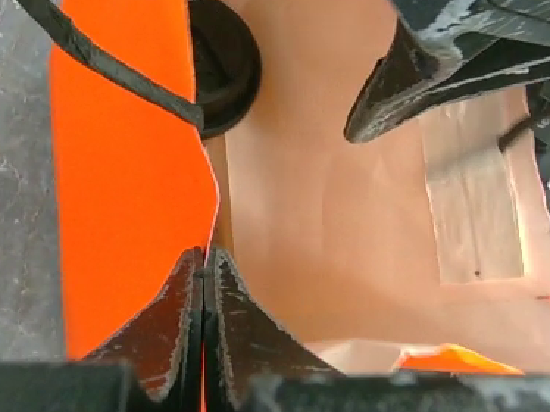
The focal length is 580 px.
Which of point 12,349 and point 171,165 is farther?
point 12,349

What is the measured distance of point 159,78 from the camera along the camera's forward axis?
161mm

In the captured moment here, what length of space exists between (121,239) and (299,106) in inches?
5.26

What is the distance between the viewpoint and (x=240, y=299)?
0.348 ft

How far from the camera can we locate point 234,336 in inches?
3.48

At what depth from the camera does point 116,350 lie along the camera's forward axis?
8.0 centimetres

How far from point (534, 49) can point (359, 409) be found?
0.163 m

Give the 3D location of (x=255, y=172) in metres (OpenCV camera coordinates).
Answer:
(-0.013, -0.020, 0.347)

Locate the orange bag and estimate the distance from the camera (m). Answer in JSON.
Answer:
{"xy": [121, 119], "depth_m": 0.209}

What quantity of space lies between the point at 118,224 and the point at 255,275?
0.474 ft

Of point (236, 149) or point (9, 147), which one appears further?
point (9, 147)

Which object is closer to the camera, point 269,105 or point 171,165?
point 171,165

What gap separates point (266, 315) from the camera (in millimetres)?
99

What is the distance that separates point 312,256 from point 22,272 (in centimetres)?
19.1

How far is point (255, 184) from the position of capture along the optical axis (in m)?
0.348

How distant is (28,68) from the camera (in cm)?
39.4

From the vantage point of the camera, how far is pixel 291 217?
1.087 ft

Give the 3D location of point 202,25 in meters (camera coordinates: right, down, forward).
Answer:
(-0.040, -0.098, 0.307)
